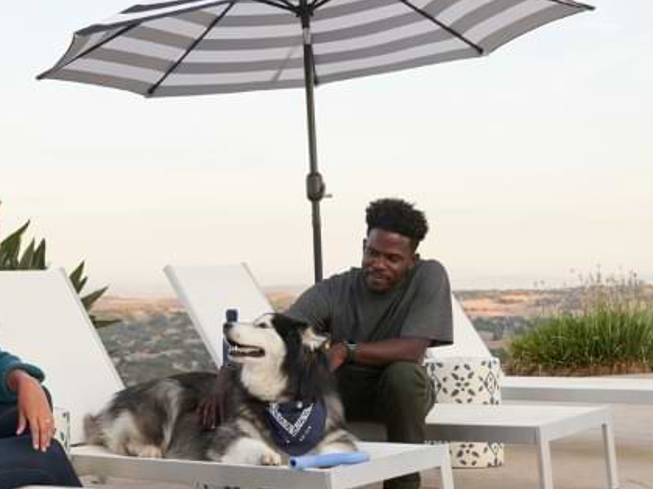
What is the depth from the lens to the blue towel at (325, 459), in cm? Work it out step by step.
Opposite edges: (291, 463), (367, 457)
Real size across the view ≈ 23.8 cm
Apparent size = √((367 − 291)² + (463 − 457)²) = 76 px
Focal length ≈ 1250 px
Distance = focal length × real size ÷ apparent size = 1250 × 23.8 ÷ 76 = 391.4 cm
